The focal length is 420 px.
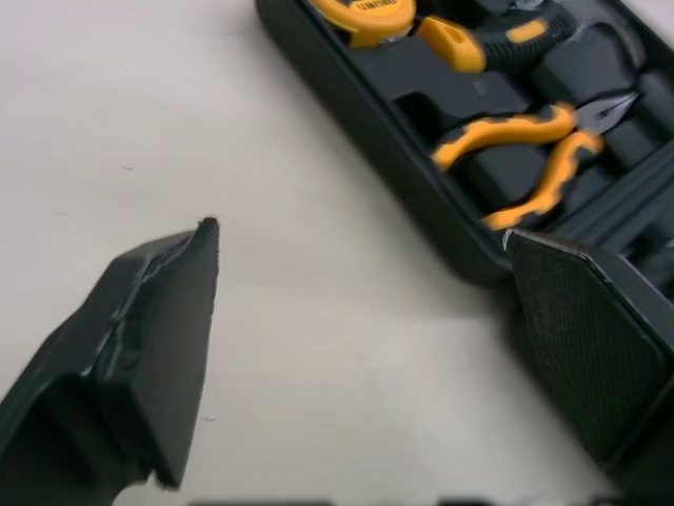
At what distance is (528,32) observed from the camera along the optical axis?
193mm

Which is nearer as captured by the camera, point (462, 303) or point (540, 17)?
point (462, 303)

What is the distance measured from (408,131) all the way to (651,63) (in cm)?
17.3

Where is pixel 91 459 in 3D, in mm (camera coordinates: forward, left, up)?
(58, 35, -29)

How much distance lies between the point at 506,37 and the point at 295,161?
0.395ft

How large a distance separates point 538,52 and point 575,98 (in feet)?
0.097

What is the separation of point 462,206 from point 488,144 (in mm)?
40

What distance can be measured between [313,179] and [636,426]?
113mm

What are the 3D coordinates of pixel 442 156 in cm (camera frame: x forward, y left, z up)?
(15.0, -3.8, 3.5)

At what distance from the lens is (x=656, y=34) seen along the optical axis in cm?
22.3

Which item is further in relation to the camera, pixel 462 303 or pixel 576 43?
pixel 576 43

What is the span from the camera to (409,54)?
17.1 centimetres

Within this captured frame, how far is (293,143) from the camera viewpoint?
0.150 metres

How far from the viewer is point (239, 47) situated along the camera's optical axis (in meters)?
0.162

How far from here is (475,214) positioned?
0.140 m

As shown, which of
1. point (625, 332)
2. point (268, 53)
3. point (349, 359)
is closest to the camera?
point (625, 332)

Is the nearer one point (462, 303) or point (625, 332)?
point (625, 332)

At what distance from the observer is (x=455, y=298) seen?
0.140m

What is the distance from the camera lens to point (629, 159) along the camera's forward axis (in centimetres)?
18.1

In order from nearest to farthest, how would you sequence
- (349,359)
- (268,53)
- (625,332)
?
(625,332) < (349,359) < (268,53)

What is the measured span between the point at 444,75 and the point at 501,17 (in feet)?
0.192

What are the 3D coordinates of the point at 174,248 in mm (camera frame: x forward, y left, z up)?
(73, 29, 1)

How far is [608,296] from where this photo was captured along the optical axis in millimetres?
64
